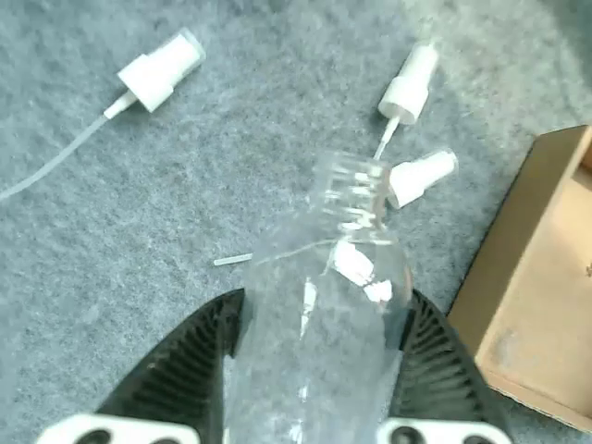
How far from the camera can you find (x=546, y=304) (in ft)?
0.909

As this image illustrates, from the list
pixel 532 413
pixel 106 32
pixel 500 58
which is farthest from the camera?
pixel 532 413

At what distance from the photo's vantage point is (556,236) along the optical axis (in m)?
0.274

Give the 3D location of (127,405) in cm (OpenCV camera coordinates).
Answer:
(-3.3, 3.3, 7.6)

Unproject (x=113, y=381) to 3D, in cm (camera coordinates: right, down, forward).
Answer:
(-10.7, 8.8, 23.1)

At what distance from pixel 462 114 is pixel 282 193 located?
0.120 metres

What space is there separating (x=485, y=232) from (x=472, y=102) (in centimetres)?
8.1

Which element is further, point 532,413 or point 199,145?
point 532,413

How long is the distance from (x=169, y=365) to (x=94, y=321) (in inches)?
6.44

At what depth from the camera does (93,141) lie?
0.718 ft

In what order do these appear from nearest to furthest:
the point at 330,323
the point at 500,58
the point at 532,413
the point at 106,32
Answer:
1. the point at 330,323
2. the point at 106,32
3. the point at 500,58
4. the point at 532,413

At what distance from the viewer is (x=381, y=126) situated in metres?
0.246

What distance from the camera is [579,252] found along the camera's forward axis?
278mm

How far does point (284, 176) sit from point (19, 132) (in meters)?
0.137

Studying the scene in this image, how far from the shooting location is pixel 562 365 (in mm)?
283

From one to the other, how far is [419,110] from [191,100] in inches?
4.88

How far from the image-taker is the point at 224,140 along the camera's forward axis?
231 millimetres

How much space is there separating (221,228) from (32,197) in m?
0.097

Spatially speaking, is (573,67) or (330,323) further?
(573,67)

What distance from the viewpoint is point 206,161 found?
230 millimetres

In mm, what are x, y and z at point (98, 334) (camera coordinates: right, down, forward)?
(-114, 61, 228)

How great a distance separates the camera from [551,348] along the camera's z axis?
0.920 feet
